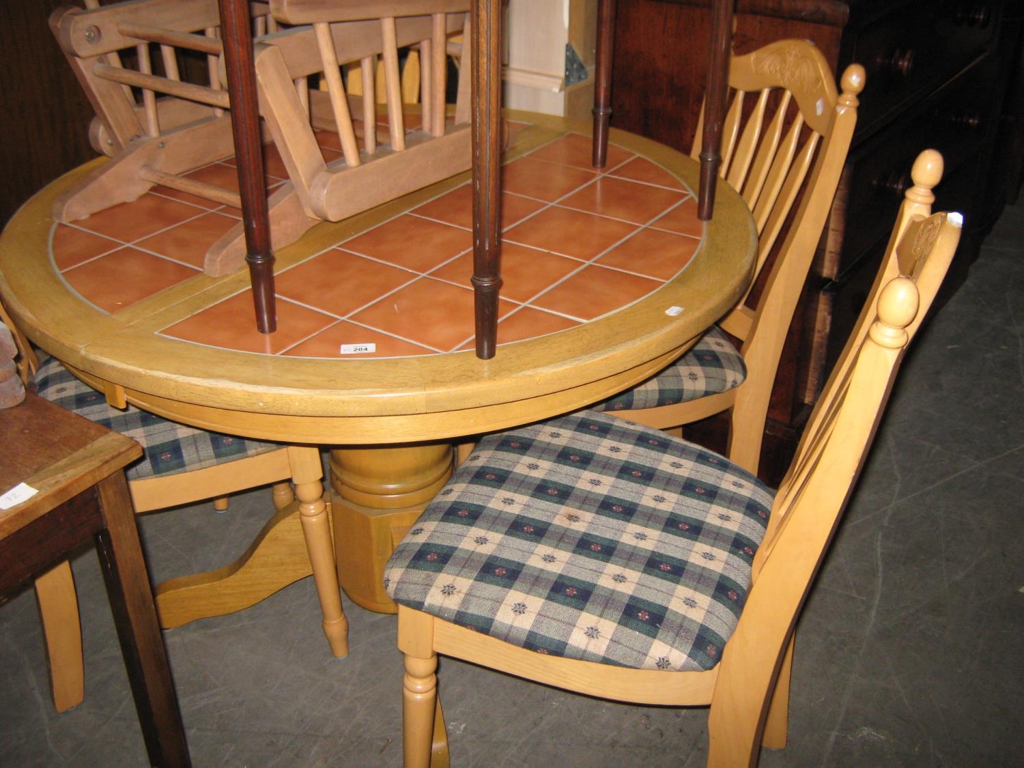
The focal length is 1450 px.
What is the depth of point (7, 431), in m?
1.516
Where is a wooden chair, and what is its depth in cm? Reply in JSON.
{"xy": [770, 184], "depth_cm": 201.3}
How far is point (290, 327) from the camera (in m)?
1.626
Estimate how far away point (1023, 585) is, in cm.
218.6
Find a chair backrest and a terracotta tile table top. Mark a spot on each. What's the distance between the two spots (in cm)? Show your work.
Chair backrest: at (839, 444), depth: about 140.6 cm
Terracotta tile table top: at (409, 261), depth: about 176.4 cm
Gap in the image plane: about 48.8 cm
Depth gap = 176.4 - 140.6 = 35.8 cm
Distance = sqrt(gap in the image plane^2 + depth gap^2) = sqrt(48.8^2 + 35.8^2) = 60.5 cm
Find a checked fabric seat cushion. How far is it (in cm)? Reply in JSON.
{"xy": [588, 544], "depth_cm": 162.9}
